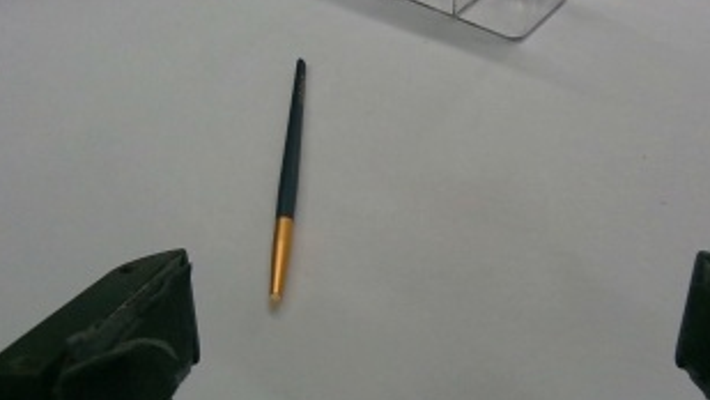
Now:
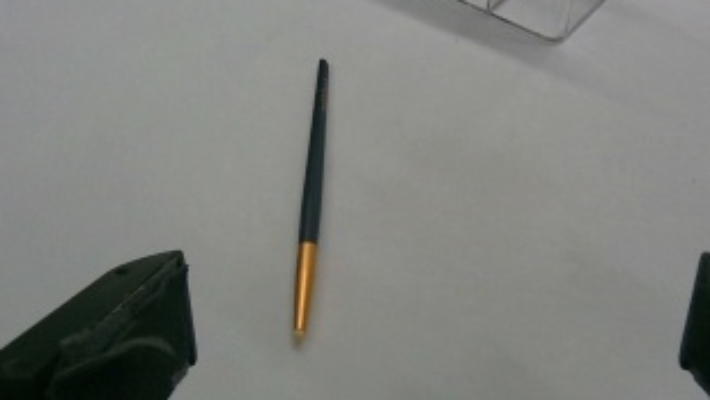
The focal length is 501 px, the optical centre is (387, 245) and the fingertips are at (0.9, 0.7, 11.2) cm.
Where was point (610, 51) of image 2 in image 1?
[566, 49]
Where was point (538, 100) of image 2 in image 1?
[501, 91]
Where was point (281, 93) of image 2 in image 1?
[261, 90]
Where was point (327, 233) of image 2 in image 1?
[304, 215]
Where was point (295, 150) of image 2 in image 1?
[274, 140]
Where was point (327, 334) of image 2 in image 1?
[306, 323]
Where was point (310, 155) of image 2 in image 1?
[288, 144]
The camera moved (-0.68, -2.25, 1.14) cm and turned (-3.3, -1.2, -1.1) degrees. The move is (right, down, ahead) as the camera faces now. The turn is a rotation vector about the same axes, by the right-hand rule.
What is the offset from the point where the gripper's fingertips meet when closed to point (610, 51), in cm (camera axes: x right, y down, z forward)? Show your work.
In image 1: (566, 49)
Lens distortion: small
Without the rotation = (566, 49) rotated by (3.3, 1.2, 1.1) degrees = (587, 17)
Shift in y = 17 - 51 = -34 px
Pixels from centre = 17 - 245 = -228 px
Depth = (focal length * move down - pixels from centre * move ahead) / shift = (501 * (-2.25) - (-228) * 1.14) / (-34) = (-1127.25 - (-259.92)) / (-34) = -867.33 / (-34) = 25.5 cm
Right of the camera = (x - centre x) * depth / focal length = (610 - 387) * 25.5 / 501 = 11.4 cm
Down from the camera = (y - centre y) * depth / focal length = (51 - 245) * 25.5 / 501 = -9.9 cm
From the fingertips = (right, down, depth) - fingertips = (11.4, -9.9, 25.5) - (0.9, 0.7, 11.2) = (10.5, -10.6, 14.3) cm
Between the fingers? no
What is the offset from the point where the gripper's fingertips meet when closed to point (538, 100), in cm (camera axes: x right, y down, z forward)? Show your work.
In image 1: (501, 91)
Lens distortion: small
Without the rotation = (501, 91) rotated by (3.3, 1.2, 1.1) degrees = (518, 60)
Shift in y = 60 - 100 = -40 px
Pixels from centre = 60 - 245 = -185 px
Depth = (focal length * move down - pixels from centre * move ahead) / shift = (501 * (-2.25) - (-185) * 1.14) / (-40) = (-1127.25 - (-210.9)) / (-40) = -916.35 / (-40) = 22.9 cm
Right of the camera = (x - centre x) * depth / focal length = (538 - 387) * 22.9 / 501 = 6.9 cm
Down from the camera = (y - centre y) * depth / focal length = (100 - 245) * 22.9 / 501 = -6.6 cm
From the fingertips = (right, down, depth) - fingertips = (6.9, -6.6, 22.9) - (0.9, 0.7, 11.2) = (6.0, -7.3, 11.7) cm
Between the fingers? no
